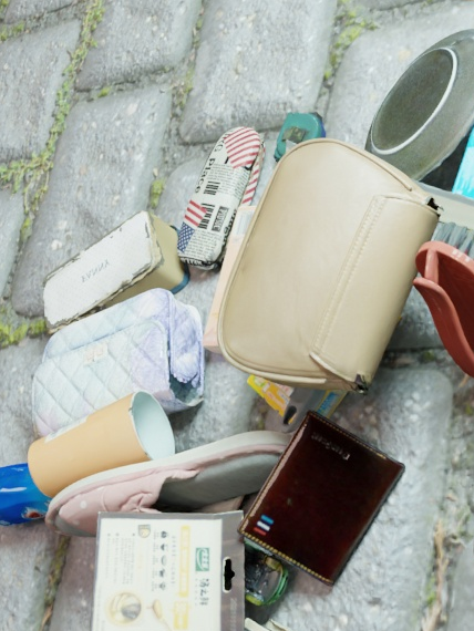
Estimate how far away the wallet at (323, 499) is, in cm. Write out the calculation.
Edge pixels: (358, 436), (282, 561)
Real size: about 12.4 cm
Apparent size = sqrt((358 - 282)^2 + (561 - 436)^2) = 146 px
Focal length: about 1020 px
Depth = focal length * real size / apparent size = 1020 * 12.4 / 146 = 86.6 cm
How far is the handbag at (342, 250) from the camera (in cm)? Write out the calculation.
Edge pixels: (370, 153), (277, 383)
Real size: about 20.4 cm
Apparent size = sqrt((370 - 277)^2 + (383 - 153)^2) = 248 px
Depth = focal length * real size / apparent size = 1020 * 20.4 / 248 = 83.9 cm
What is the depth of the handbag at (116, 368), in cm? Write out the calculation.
Edge pixels: (31, 381), (204, 349)
Real size: about 18.3 cm
Apparent size = sqrt((204 - 31)^2 + (381 - 349)^2) = 176 px
Depth = focal length * real size / apparent size = 1020 * 18.3 / 176 = 106.1 cm
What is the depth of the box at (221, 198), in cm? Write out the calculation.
Edge pixels: (252, 127), (190, 267)
Real size: about 16.3 cm
Apparent size = sqrt((252 - 190)^2 + (267 - 127)^2) = 153 px
Depth = focal length * real size / apparent size = 1020 * 16.3 / 153 = 108.7 cm
